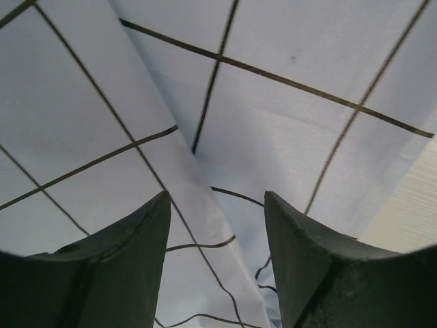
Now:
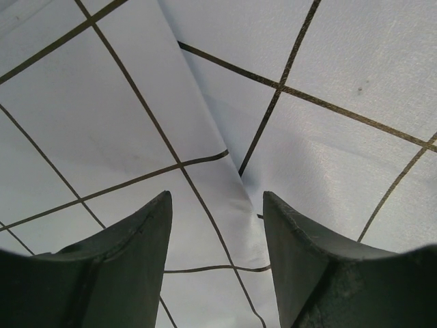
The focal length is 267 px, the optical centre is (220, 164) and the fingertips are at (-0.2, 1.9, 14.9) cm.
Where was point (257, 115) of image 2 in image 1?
[201, 87]
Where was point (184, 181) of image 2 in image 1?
[140, 160]
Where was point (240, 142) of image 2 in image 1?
[189, 115]
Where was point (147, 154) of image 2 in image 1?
[101, 135]
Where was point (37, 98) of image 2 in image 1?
out of view
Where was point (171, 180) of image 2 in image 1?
[128, 160]
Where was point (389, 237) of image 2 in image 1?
[338, 198]
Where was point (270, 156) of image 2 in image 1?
[218, 127]
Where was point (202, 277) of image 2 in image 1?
[169, 258]
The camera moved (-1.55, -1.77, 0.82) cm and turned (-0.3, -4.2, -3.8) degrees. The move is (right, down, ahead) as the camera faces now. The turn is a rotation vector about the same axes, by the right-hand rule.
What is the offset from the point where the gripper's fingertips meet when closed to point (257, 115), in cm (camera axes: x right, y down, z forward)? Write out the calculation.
Match in image 1: (201, 87)
Lens distortion: small
Corrected for the turn = (201, 87) rotated by (0.3, 4.2, 3.8) degrees = (226, 85)
Parallax in x = 226 - 257 = -31 px
Pixels from centre = 226 - 220 = 6 px
Depth = (focal length * move right - pixels from centre * move ahead) / parallax = (267 * (-1.55) - 6 * 0.82) / (-31) = (-413.85 - 4.92) / (-31) = -418.77 / (-31) = 13.5 cm
Right of the camera = (x - centre x) * depth / focal length = (257 - 220) * 13.5 / 267 = 1.9 cm
Down from the camera = (y - centre y) * depth / focal length = (115 - 164) * 13.5 / 267 = -2.5 cm
From the fingertips = (right, down, depth) - fingertips = (1.9, -2.5, 13.5) - (-0.2, 1.9, 14.9) = (2.1, -4.4, -1.4) cm
Between the fingers? no
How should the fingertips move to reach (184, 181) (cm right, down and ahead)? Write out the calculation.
Match in image 1: (140, 160)
Lens distortion: small
Corrected for the turn = (140, 160) rotated by (0.3, 4.2, 3.8) degrees = (161, 154)
Parallax in y = 154 - 181 = -27 px
Pixels from centre = 154 - 164 = -10 px
Depth = (focal length * move down - pixels from centre * move ahead) / parallax = (267 * (-1.77) - (-10) * 0.82) / (-27) = (-472.59 - (-8.2)) / (-27) = -464.39 / (-27) = 17.2 cm
Right of the camera = (x - centre x) * depth / focal length = (184 - 220) * 17.2 / 267 = -2.3 cm
Down from the camera = (y - centre y) * depth / focal length = (181 - 164) * 17.2 / 267 = 1.1 cm
From the fingertips = (right, down, depth) - fingertips = (-2.3, 1.1, 17.2) - (-0.2, 1.9, 14.9) = (-2.1, -0.8, 2.3) cm
Between the fingers? no
